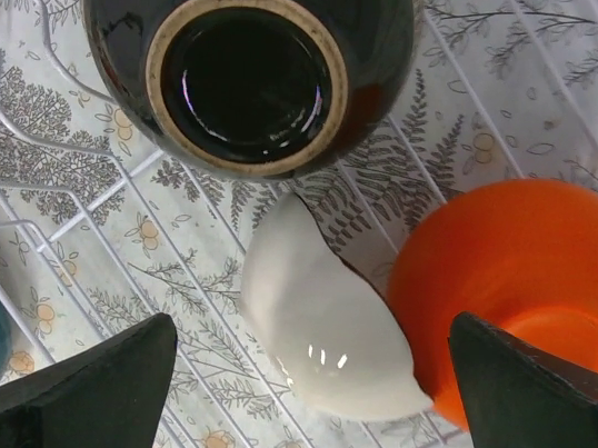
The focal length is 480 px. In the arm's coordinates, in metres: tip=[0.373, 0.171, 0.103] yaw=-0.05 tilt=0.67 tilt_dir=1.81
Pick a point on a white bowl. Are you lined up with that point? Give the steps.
White bowl: at (328, 324)
Where the gripper would land if lowered straight down: (322, 306)
Offset right in the picture ~ 0.002 m
Offset up in the picture ~ -0.006 m
Picture right, in the arm's axes = (cos(yaw), sin(yaw)) = (cos(-0.05), sin(-0.05)) = (0.999, -0.050)
Picture up, in the arm's axes = (-sin(yaw), cos(yaw)) = (0.050, 0.999)
Move = offset right * picture right + offset up * picture up = 0.002 * (0.999, -0.050) + (-0.006) * (0.050, 0.999) = (0.002, -0.006) m
New position = tip + move = (0.373, 0.171) + (0.002, -0.006) = (0.375, 0.165) m
Length of the move = sqrt(0.002**2 + (-0.006)**2) = 0.006 m
Lined up (within 0.02 m)? 0.006 < 0.02, so yes
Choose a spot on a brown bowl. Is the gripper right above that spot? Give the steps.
Brown bowl: at (250, 68)
Where the gripper would land if lowered straight down: (322, 306)
Offset right in the picture ~ -0.012 m
Offset up in the picture ~ 0.073 m
Picture right, in the arm's axes = (cos(yaw), sin(yaw)) = (cos(-0.05), sin(-0.05)) = (0.999, -0.050)
Picture up, in the arm's axes = (-sin(yaw), cos(yaw)) = (0.050, 0.999)
Move = offset right * picture right + offset up * picture up = -0.012 * (0.999, -0.050) + 0.073 * (0.050, 0.999) = (-0.008, 0.074) m
New position = tip + move = (0.373, 0.171) + (-0.008, 0.074) = (0.365, 0.245) m
Length of the move = sqrt((-0.008)**2 + 0.074**2) = 0.074 m
Lined up (within 0.02 m)? 0.074 >= 0.02, so no
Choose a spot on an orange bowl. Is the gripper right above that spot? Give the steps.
Orange bowl: at (534, 290)
Where the gripper would land if lowered straight down: (322, 306)
Offset right in the picture ~ 0.069 m
Offset up in the picture ~ 0.007 m
Picture right, in the arm's axes = (cos(yaw), sin(yaw)) = (cos(-0.05), sin(-0.05)) = (0.999, -0.050)
Picture up, in the arm's axes = (-sin(yaw), cos(yaw)) = (0.050, 0.999)
Move = offset right * picture right + offset up * picture up = 0.069 * (0.999, -0.050) + 0.007 * (0.050, 0.999) = (0.069, 0.004) m
New position = tip + move = (0.373, 0.171) + (0.069, 0.004) = (0.442, 0.175) m
Length of the move = sqrt(0.069**2 + 0.004**2) = 0.069 m
Lined up (within 0.02 m)? 0.069 >= 0.02, so no
